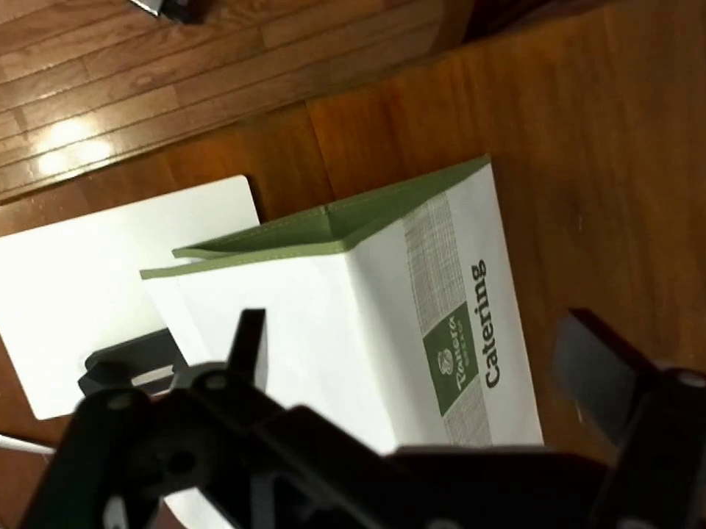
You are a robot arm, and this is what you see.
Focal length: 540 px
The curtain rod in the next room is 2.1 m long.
Where along the depth axis is the spot at pixel (211,195), counting from the camera? Answer in cm. Answer: Roughly 51.6 cm.
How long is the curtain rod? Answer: The curtain rod is 2.1 m long.
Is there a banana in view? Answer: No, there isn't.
Given the spot at pixel (126,142) and the spot at pixel (340,103), return the one closer to the camera. Answer: The spot at pixel (340,103).
How far off is the spot at pixel (251,425) from whoever took this picture? Answer in cm. Answer: Roughly 9.4 cm.
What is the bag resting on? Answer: A brown wooden surface.
Estimate the distance from the camera to the flat white rectangular sheet at (110,283). Answer in cm. Answer: Roughly 53.4 cm.
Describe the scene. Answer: A white bag with green trim and printed lettering sits on a brown wooden surface, beside a flat white rectangular panel with a black part. Dark gripper parts show along the bottom edge. A glossy wooden plank floor is visible at the upper left.
